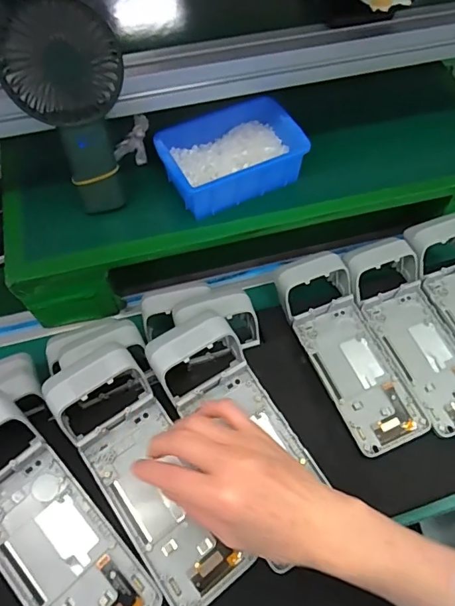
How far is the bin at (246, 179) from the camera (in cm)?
50.8
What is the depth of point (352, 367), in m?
0.47
